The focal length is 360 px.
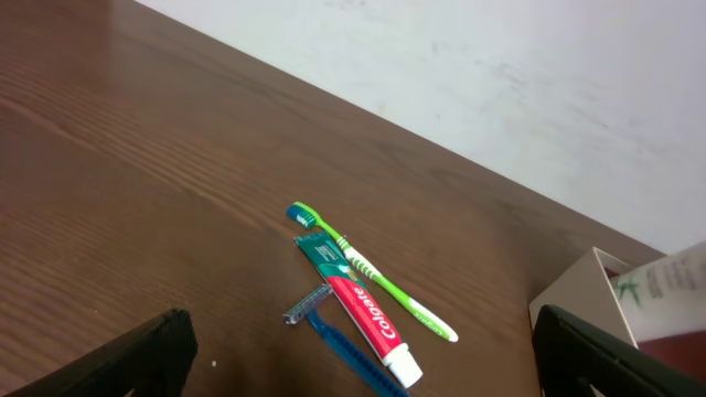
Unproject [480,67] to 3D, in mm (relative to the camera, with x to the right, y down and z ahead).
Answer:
(182, -193, 522)

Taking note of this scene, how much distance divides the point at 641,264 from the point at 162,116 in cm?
69.5

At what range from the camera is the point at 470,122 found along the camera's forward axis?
569 mm

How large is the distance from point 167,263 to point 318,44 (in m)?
0.425

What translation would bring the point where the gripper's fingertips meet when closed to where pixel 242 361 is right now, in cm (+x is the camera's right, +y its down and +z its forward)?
(-7.0, 6.7, 12.7)

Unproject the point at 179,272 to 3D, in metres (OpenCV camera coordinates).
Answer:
(-0.125, 0.052, 0.252)

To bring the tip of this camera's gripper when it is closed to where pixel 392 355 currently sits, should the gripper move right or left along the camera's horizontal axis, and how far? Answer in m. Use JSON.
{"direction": "right", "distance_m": 0.026}

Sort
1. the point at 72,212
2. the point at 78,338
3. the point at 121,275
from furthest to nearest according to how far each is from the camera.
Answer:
the point at 72,212 → the point at 121,275 → the point at 78,338

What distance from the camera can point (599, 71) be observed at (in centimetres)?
48.8

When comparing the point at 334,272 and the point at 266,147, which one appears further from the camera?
the point at 266,147

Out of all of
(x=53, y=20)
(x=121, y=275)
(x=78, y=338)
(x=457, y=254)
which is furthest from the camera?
(x=53, y=20)

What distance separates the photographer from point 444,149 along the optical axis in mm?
595

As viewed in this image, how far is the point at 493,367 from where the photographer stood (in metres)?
0.291

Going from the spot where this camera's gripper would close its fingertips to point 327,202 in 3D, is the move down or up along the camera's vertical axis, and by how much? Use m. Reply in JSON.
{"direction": "up", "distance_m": 0.031}

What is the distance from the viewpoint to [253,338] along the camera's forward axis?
0.237 meters

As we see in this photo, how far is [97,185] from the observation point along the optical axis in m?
0.283

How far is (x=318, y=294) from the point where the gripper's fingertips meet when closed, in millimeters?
171

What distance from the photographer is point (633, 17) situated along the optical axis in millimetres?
448

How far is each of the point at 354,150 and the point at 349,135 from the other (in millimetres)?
39

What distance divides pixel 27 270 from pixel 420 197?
0.370 meters

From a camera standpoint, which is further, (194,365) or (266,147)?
(266,147)

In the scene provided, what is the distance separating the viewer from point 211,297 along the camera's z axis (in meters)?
0.247

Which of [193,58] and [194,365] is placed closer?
[194,365]

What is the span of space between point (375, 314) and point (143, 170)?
23.5cm

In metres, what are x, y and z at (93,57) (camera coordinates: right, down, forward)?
(-0.310, -0.167, 0.417)

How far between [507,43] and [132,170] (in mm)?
486

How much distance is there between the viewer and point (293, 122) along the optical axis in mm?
477
